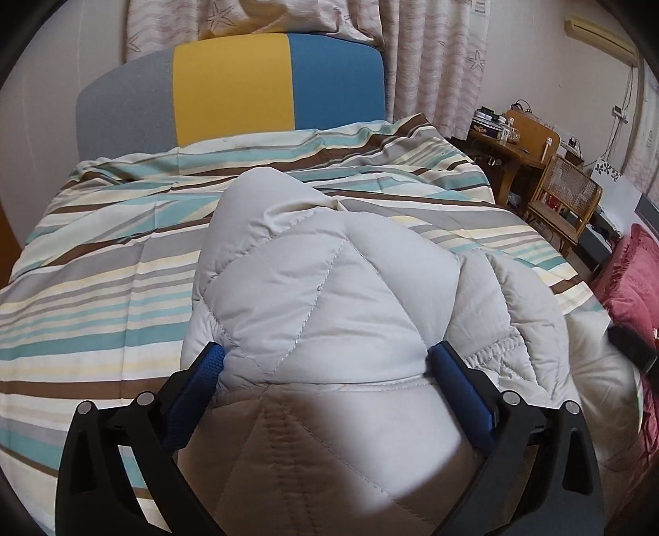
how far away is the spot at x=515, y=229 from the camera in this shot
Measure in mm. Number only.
349
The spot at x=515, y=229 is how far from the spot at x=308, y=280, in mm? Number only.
419
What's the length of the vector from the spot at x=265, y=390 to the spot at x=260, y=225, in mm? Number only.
73
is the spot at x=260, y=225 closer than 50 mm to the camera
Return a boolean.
False
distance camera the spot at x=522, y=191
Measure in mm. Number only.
1214
